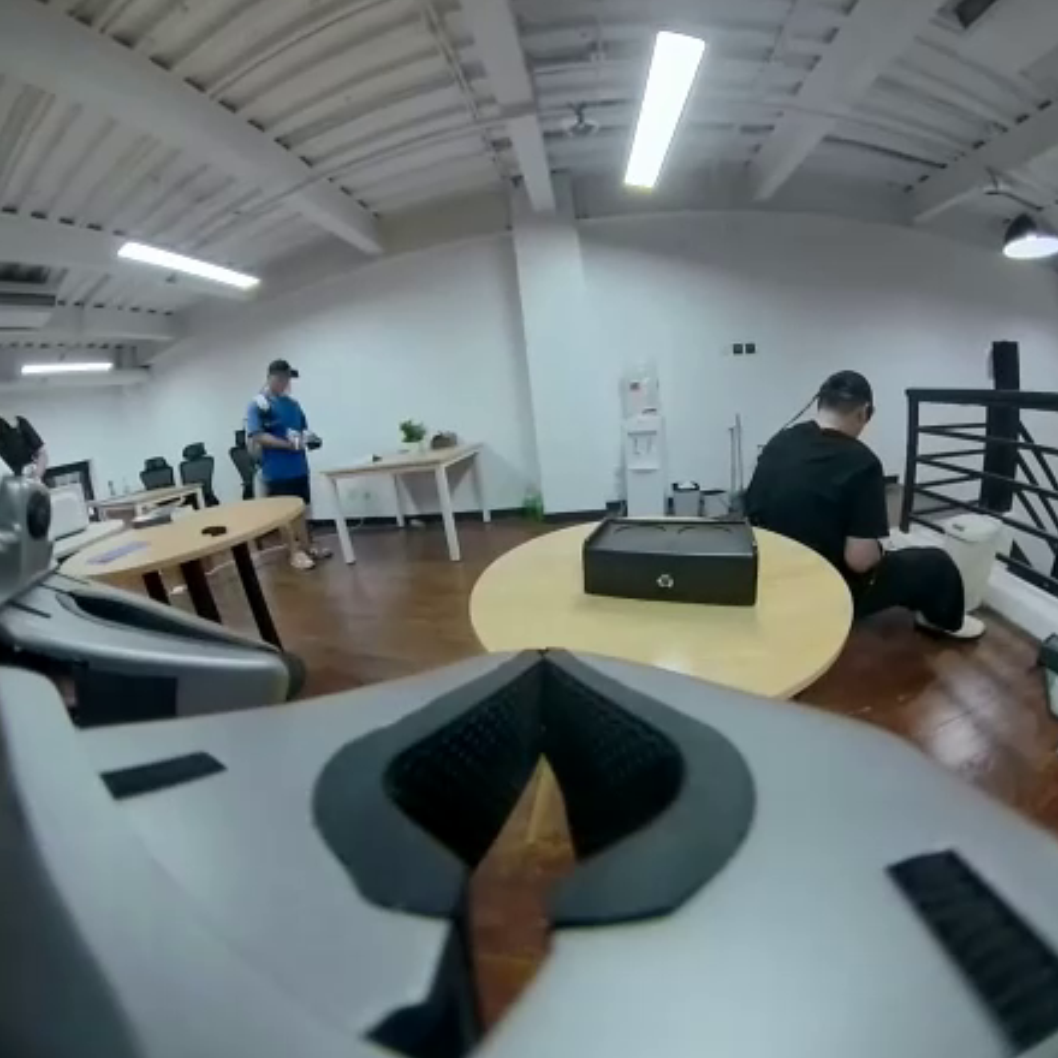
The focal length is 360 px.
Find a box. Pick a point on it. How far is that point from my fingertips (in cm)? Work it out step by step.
Where the fingertips would meet: pixel (516, 648), depth: about 10.7 cm
Box: pixel (672, 563), depth: about 47.1 cm
Forward = object depth - fingertip depth = 47.1 - 10.7 = 36.4 cm
Right of the fingertips: about 18.9 cm
Down from the fingertips: about 6.4 cm
Distance = sqrt(forward^2 + right^2 + down^2) = sqrt(36.4^2 + 18.9^2 + 6.4^2) = 41.5 cm
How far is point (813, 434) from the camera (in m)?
1.075
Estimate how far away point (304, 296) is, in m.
3.212
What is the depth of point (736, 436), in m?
2.907
